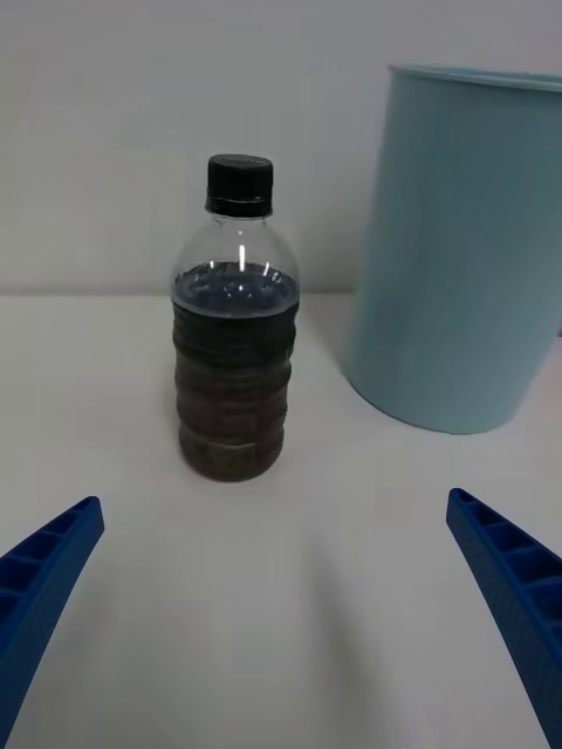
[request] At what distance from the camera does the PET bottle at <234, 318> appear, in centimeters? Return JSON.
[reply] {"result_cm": 22.0}
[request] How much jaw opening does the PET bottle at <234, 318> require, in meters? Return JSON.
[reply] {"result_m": 0.063}
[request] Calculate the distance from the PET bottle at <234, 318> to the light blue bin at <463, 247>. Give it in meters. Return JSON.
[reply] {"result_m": 0.140}
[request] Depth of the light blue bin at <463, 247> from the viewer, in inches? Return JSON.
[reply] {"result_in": 10.3}
